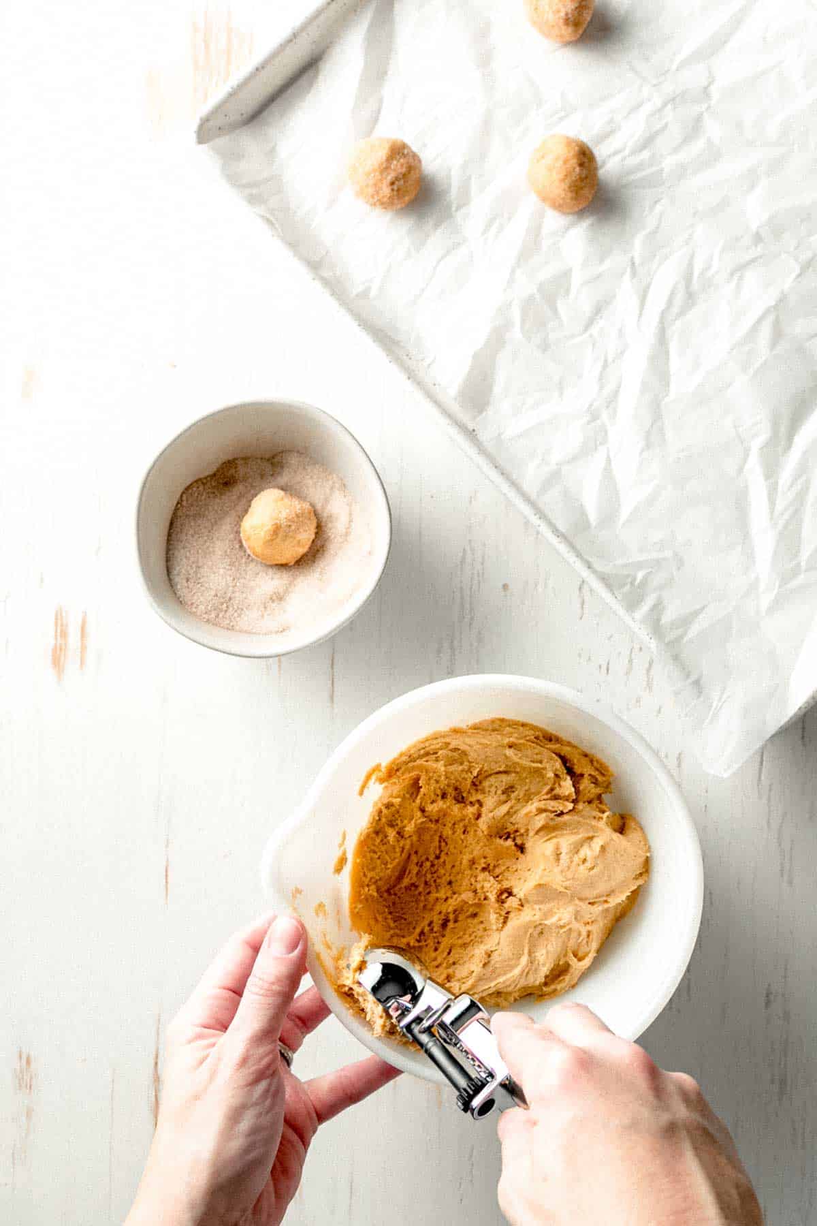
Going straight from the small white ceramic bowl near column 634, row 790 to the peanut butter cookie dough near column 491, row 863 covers 67 millimetres.
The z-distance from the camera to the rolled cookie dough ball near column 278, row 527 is 664 millimetres.
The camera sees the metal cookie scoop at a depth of 591 millimetres.
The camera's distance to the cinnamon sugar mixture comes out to 686 millimetres.
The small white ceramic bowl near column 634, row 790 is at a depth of 654 millimetres.
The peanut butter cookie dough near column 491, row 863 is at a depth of 658 millimetres.
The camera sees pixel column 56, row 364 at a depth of 711 millimetres.
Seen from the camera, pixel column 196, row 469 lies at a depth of 683 millimetres.
